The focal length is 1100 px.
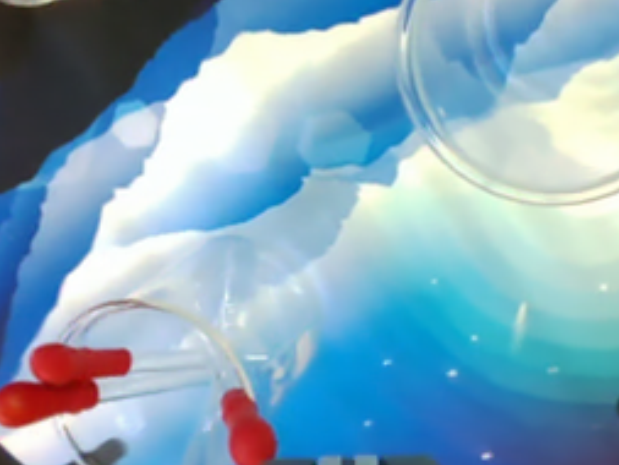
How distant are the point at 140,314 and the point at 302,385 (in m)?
0.07

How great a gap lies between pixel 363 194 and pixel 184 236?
0.08 meters

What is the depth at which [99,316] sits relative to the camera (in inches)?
17.98

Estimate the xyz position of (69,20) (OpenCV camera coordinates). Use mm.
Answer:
(-91, -80, 421)

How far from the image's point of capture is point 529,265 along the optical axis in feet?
1.29

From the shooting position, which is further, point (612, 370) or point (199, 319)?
point (199, 319)

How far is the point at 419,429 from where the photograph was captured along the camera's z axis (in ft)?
1.40

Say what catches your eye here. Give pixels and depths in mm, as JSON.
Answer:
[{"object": "droppers", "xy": [67, 385], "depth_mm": 356}]

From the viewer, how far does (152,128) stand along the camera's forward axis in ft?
1.39

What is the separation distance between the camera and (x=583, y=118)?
373 millimetres

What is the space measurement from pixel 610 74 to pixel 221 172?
149 millimetres

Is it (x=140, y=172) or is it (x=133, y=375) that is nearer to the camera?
(x=140, y=172)

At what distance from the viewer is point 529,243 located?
0.39 metres

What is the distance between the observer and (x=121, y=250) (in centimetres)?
44.5

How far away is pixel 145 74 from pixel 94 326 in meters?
0.11

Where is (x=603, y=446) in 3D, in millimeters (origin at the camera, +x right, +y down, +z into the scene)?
(108, 79, 407)

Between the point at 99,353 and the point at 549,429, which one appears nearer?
the point at 99,353

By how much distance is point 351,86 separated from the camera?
0.39 metres
